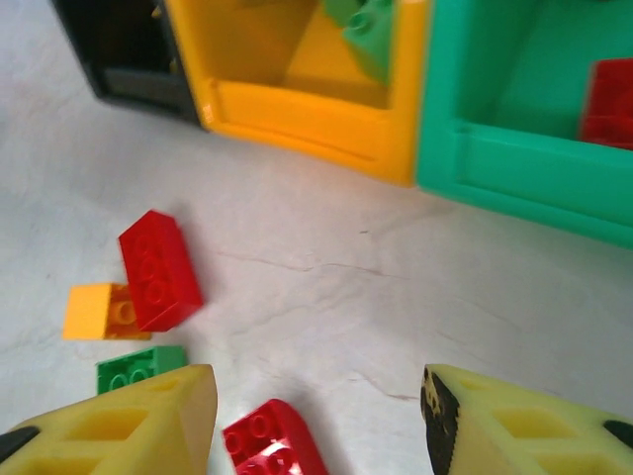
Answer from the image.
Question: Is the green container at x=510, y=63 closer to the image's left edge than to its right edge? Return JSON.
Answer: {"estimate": "no"}

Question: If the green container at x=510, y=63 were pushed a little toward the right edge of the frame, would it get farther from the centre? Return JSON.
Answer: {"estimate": "yes"}

